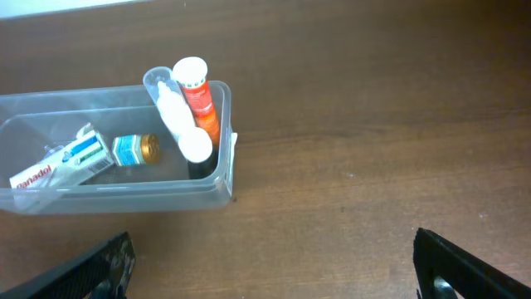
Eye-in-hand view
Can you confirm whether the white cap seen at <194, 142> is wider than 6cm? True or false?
false
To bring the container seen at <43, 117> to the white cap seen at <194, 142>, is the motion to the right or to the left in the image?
right
